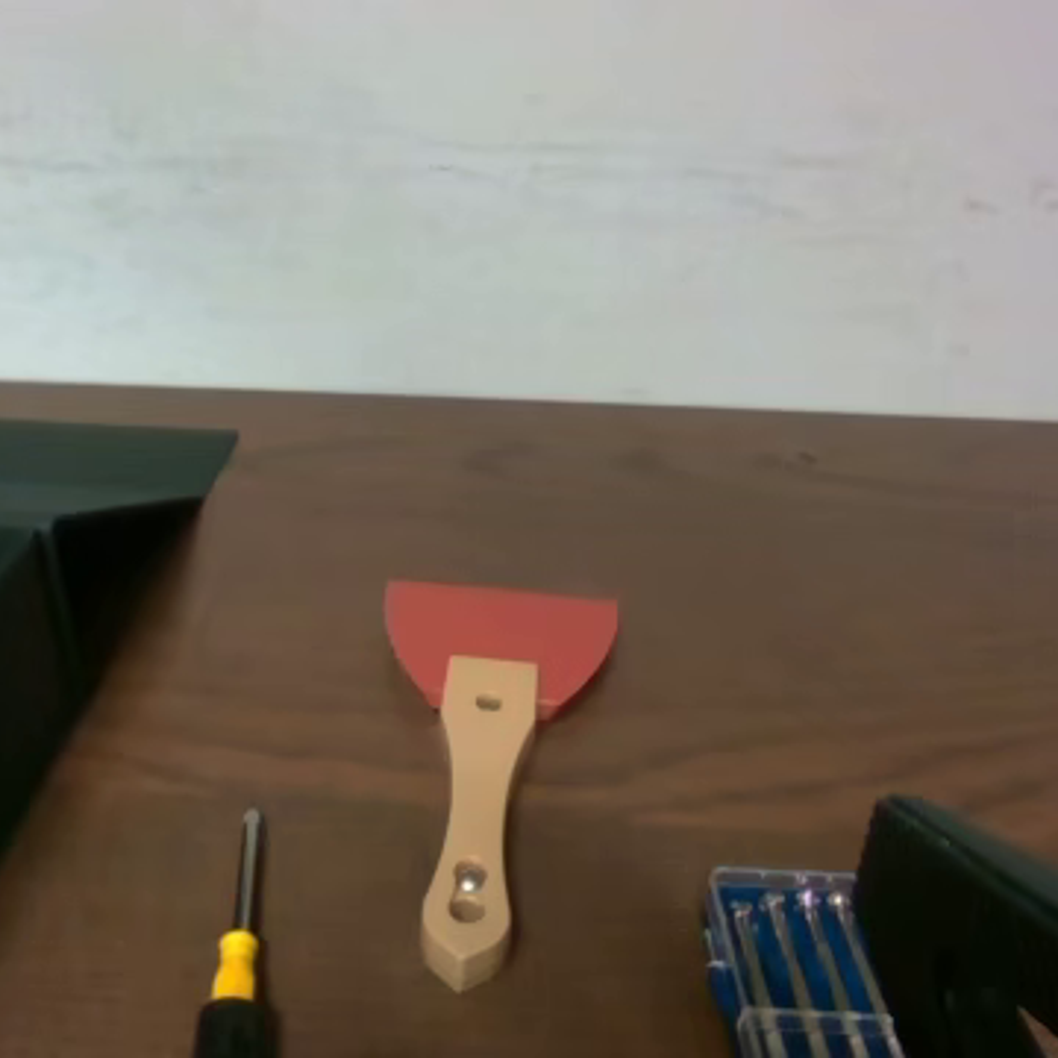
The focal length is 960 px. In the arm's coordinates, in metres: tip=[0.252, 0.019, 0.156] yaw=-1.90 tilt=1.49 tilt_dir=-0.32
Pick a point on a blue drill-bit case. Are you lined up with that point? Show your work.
Blue drill-bit case: pixel (794, 956)
Going straight down, the gripper lands: below the picture
Error right in the picture: about 0.102 m
Error up in the picture: about 0.100 m
Picture right, in the arm's axes = (cos(yaw), sin(yaw)) = (cos(-1.90), sin(-1.90)) = (-0.323, -0.946)
Picture up, in the arm's axes = (-sin(yaw), cos(yaw)) = (0.946, -0.323)
Move = error right * picture right + error up * picture up = 0.102 * (-0.323, -0.946) + 0.100 * (0.946, -0.323) = (0.062, -0.129) m
Goal = tip + move = (0.252, 0.019) + (0.062, -0.129) = (0.314, -0.110) m
Distance to move = sqrt(0.062^2 + (-0.129)^2) = 0.143 m
Lined up (within 0.02 m)? 0.143 >= 0.02, so no
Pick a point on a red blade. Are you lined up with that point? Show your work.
Red blade: pixel (501, 627)
Going straight down, the gripper lands: below the picture
Error right in the picture: about 0.036 m
Error up in the picture: about 0.248 m
Picture right, in the arm's axes = (cos(yaw), sin(yaw)) = (cos(-1.90), sin(-1.90)) = (-0.323, -0.946)
Picture up, in the arm's axes = (-sin(yaw), cos(yaw)) = (0.946, -0.323)
Move = error right * picture right + error up * picture up = 0.036 * (-0.323, -0.946) + 0.248 * (0.946, -0.323) = (0.223, -0.114) m
Goal = tip + move = (0.252, 0.019) + (0.223, -0.114) = (0.475, -0.095) m
Distance to move = sqrt(0.223^2 + (-0.114)^2) = 0.250 m
Lined up (within 0.02 m)? 0.250 >= 0.02, so no
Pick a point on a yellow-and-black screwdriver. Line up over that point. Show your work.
Yellow-and-black screwdriver: pixel (236, 956)
Going straight down, the gripper lands: below the picture
Error right in the picture: about -0.047 m
Error up in the picture: about 0.099 m
Picture right, in the arm's axes = (cos(yaw), sin(yaw)) = (cos(-1.90), sin(-1.90)) = (-0.323, -0.946)
Picture up, in the arm's axes = (-sin(yaw), cos(yaw)) = (0.946, -0.323)
Move = error right * picture right + error up * picture up = -0.047 * (-0.323, -0.946) + 0.099 * (0.946, -0.323) = (0.109, 0.012) m
Goal = tip + move = (0.252, 0.019) + (0.109, 0.012) = (0.361, 0.031) m
Distance to move = sqrt(0.109^2 + 0.012^2) = 0.110 m
Lined up before the move (within 0.02 m)? 0.110 >= 0.02, so no
